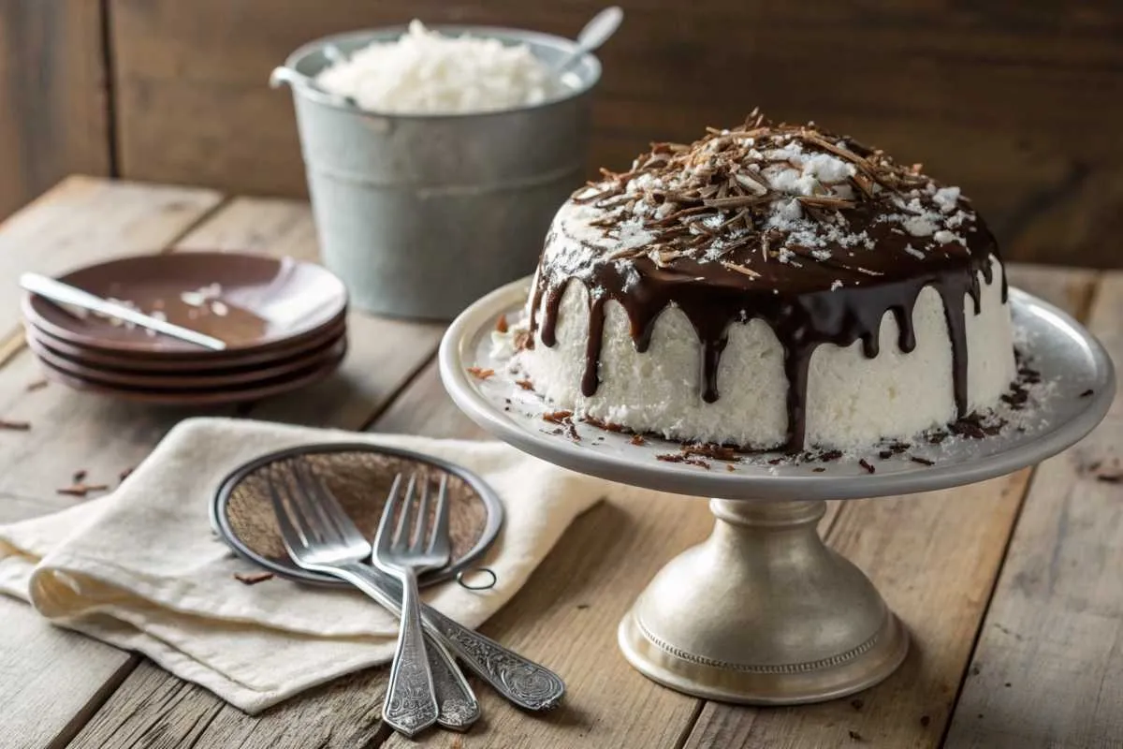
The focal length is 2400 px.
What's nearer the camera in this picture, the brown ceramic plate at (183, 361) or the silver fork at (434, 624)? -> The silver fork is nearer the lens.
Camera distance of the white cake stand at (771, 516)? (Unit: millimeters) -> I'd say 1052mm.
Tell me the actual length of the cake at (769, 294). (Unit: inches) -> Best guess, 8.0in.
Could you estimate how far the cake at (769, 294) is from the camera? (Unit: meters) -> About 0.991m.
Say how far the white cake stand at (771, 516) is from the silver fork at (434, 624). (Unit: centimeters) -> roughly 15.6cm
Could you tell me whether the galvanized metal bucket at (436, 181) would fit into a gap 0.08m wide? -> No
